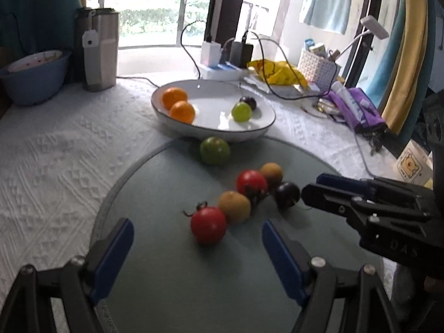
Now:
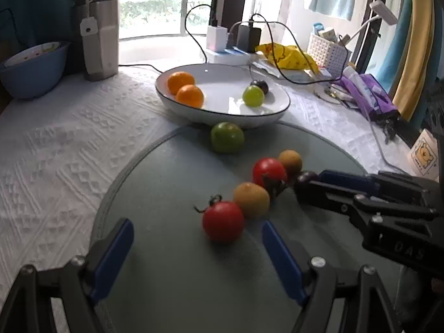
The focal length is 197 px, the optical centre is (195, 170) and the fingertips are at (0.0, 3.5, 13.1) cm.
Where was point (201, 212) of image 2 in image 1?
[189, 216]
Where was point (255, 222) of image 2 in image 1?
[237, 226]
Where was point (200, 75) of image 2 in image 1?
[193, 91]
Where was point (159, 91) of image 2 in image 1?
[154, 106]
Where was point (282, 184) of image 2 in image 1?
[262, 193]
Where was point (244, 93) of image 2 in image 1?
[233, 109]
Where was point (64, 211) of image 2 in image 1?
[66, 213]
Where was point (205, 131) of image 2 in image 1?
[195, 144]
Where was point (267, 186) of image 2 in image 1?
[249, 195]
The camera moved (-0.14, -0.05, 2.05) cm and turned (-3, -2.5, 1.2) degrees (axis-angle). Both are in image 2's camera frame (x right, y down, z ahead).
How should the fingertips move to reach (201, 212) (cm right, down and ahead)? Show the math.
In image 1: (189, 216)
Lens distortion: small
With the camera's turn undone = (189, 216) rotated by (3, 2.5, -1.2) degrees = (198, 205)
Parallax in y = 205 - 212 = -7 px, too small to triangulate
Depth by eye: about 14.6 cm
Right of the camera = (x - centre x) * depth / focal length = (201 - 195) * 14.6 / 197 = 0.4 cm
Down from the camera = (y - centre y) * depth / focal length = (212 - 170) * 14.6 / 197 = 3.1 cm
From the fingertips = (right, down, depth) - fingertips = (0.4, 3.1, 14.6) - (0.0, 3.5, 13.1) = (0.4, -0.4, 1.5) cm
Would closing now pinch that exact spot? no
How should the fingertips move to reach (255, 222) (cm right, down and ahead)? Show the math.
In image 1: (237, 226)
Lens distortion: small
With the camera's turn undone = (237, 226) rotated by (3, 2.5, -1.2) degrees = (247, 215)
Parallax in x = 247 - 255 = -8 px, too small to triangulate
Depth by eye: about 14.2 cm
Right of the camera: about 4.6 cm
Down from the camera: about 4.0 cm
From the fingertips = (right, down, depth) - fingertips = (4.6, 4.0, 14.2) - (0.0, 3.5, 13.1) = (4.6, 0.5, 1.1) cm
Would closing now pinch that exact spot? maybe
